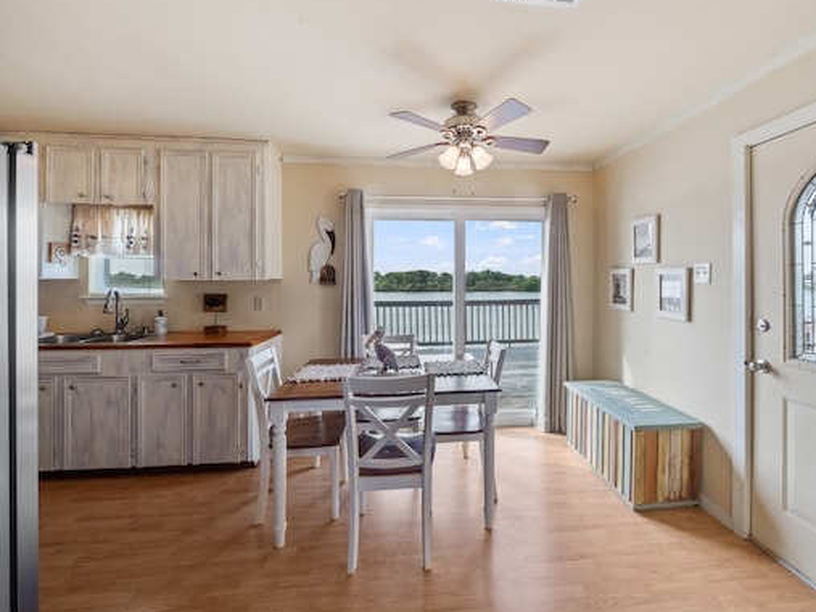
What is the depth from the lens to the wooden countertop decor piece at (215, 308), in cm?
371.3
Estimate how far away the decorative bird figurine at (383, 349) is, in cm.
254.1
